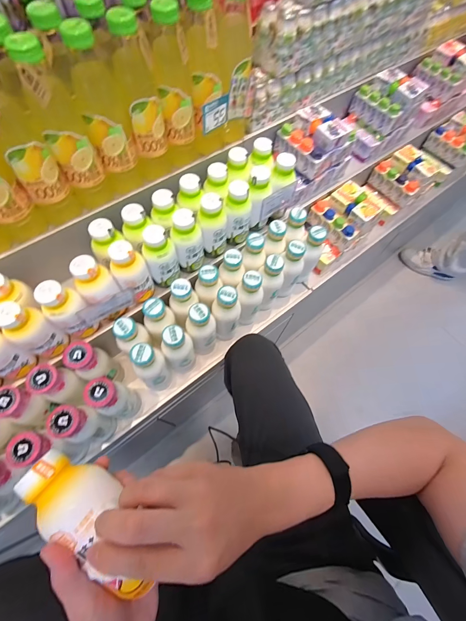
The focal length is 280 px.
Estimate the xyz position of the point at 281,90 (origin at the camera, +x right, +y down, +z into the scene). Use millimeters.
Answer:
(110, -496, 638)

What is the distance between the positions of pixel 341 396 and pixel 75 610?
1.300 meters

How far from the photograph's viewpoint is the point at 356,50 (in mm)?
709

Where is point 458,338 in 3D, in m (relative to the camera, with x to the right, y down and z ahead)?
(1.217, 0.149, 1.526)

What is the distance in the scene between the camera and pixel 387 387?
4.706 feet

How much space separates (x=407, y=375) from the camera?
147.8 cm

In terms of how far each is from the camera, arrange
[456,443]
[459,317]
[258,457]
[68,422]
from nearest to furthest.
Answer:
[456,443] → [68,422] → [258,457] → [459,317]

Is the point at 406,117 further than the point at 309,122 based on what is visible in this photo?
Yes

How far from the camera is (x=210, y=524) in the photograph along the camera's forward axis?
213 mm

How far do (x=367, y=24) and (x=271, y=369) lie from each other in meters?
0.831

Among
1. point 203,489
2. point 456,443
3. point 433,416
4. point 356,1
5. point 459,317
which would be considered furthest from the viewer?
point 459,317

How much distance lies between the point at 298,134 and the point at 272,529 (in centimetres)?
75.7

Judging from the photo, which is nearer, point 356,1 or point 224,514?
point 224,514

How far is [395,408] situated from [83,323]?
1480 millimetres

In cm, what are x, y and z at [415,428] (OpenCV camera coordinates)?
(21.1, 13.7, 32.8)

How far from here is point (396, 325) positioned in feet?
5.026

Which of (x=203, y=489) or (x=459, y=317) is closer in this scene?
(x=203, y=489)

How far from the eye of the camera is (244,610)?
1.204ft

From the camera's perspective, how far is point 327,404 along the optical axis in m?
1.352

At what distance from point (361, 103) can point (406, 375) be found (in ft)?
4.161

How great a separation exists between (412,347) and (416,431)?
1429mm

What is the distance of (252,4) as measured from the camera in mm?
616

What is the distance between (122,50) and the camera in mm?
404
